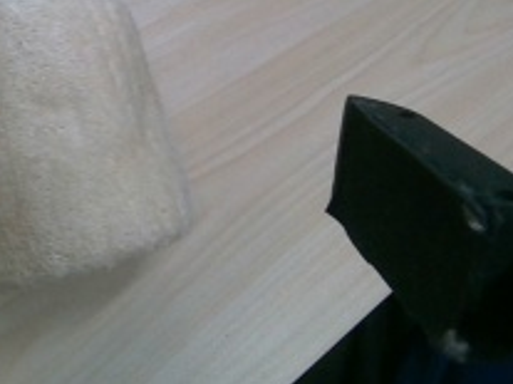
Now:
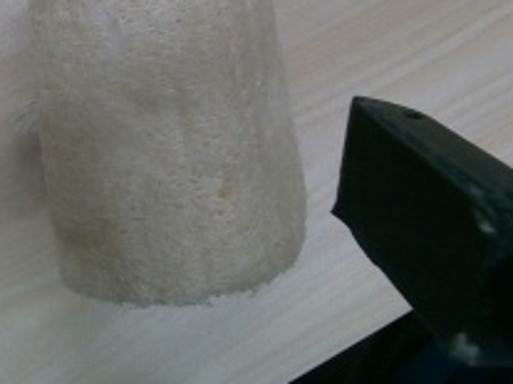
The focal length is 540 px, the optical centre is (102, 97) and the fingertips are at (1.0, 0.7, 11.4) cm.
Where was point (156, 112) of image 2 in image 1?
[56, 109]
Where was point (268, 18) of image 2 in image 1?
[138, 50]
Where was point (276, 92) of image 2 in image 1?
[152, 102]
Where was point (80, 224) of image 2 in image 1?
out of view
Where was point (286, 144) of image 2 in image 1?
[165, 145]
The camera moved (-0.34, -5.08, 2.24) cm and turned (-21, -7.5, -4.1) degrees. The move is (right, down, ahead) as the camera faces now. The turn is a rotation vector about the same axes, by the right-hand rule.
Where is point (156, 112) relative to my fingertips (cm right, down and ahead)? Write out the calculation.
Match in image 1: (56, 109)
Lens distortion: small
Without the rotation = (56, 109) rotated by (21, 7.5, 4.1) degrees = (134, -97)
Parallax in y = -97 − 112 = -209 px
Pixels from centre = -97 − 97 = -194 px
Depth = (focal length × move down − pixels from centre × move ahead) ÷ parallax = (540 × (-5.08) − (-194) × 2.24) ÷ (-209) = (-2743.2 − (-434.56)) ÷ (-209) = -2308.64 ÷ (-209) = 11.0 cm
Right of the camera = (x − centre x) × depth ÷ focal length = (156 − 102) × 11.0 ÷ 540 = 1.1 cm
Down from the camera = (y − centre y) × depth ÷ focal length = (112 − 97) × 11.0 ÷ 540 = 0.3 cm
From the fingertips = (right, down, depth) − fingertips = (1.1, 0.3, 11.0) − (1.0, 0.7, 11.4) = (0.1, -0.4, -0.4) cm
Between the fingers? yes
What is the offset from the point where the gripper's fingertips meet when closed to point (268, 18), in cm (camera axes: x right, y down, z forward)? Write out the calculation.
Match in image 1: (138, 50)
Lens distortion: small
Without the rotation = (138, 50) rotated by (21, 7.5, 4.1) degrees = (230, -163)
Parallax in y = -163 − 18 = -181 px
Pixels from centre = -163 − 97 = -260 px
Depth = (focal length × move down − pixels from centre × move ahead) ÷ parallax = (540 × (-5.08) − (-260) × 2.24) ÷ (-181) = (-2743.2 − (-582.4)) ÷ (-181) = -2160.8 ÷ (-181) = 11.9 cm
Right of the camera = (x − centre x) × depth ÷ focal length = (268 − 102) × 11.9 ÷ 540 = 3.7 cm
Down from the camera = (y − centre y) × depth ÷ focal length = (18 − 97) × 11.9 ÷ 540 = -1.7 cm
From the fingertips = (right, down, depth) − fingertips = (3.7, -1.7, 11.9) − (1.0, 0.7, 11.4) = (2.7, -2.4, 0.5) cm
Between the fingers? no
